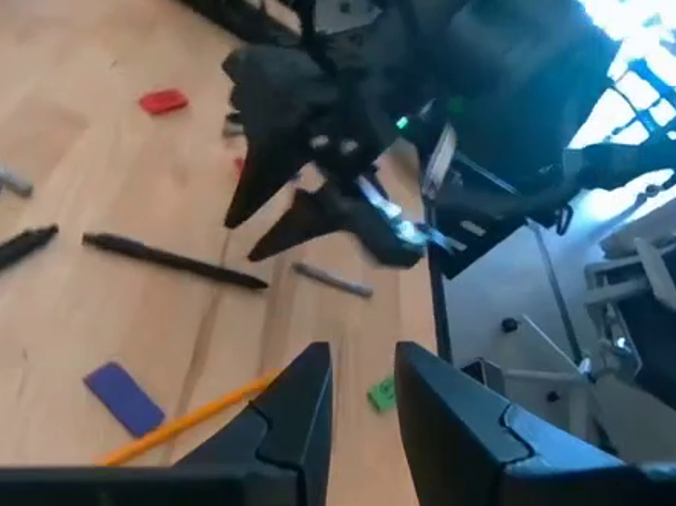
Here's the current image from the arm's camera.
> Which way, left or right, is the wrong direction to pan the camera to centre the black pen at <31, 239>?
right
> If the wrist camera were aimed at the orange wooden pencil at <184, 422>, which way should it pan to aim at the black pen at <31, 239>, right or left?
left
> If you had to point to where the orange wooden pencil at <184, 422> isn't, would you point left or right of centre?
right
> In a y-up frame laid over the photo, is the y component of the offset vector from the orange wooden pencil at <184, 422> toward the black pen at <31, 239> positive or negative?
positive
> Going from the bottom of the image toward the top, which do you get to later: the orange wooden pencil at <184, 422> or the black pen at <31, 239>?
the black pen
